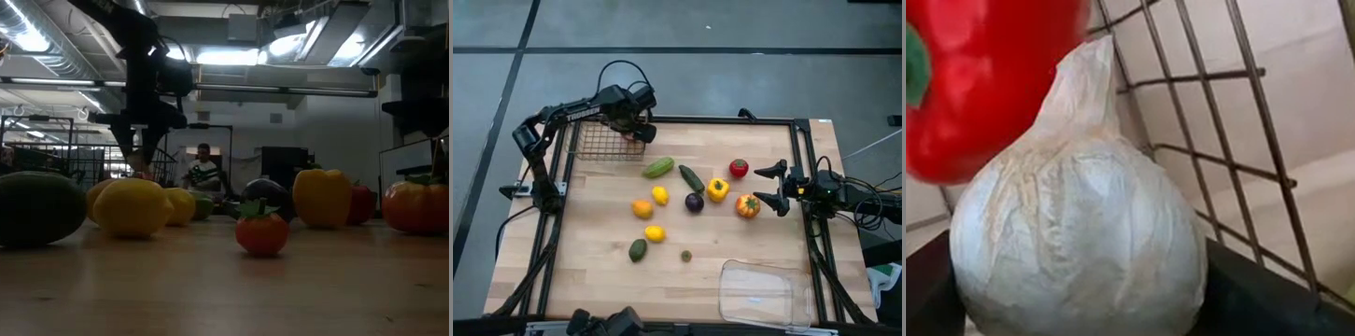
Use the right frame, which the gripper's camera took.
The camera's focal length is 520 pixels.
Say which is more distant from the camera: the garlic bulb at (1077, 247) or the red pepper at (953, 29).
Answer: the red pepper
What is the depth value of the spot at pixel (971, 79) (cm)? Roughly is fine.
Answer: 14 centimetres
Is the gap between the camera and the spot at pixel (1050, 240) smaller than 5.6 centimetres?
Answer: no
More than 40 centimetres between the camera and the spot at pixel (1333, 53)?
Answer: no
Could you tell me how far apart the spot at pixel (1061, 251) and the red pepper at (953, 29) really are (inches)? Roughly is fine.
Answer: 3 inches
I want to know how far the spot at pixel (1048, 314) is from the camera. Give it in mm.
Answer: 84 millimetres
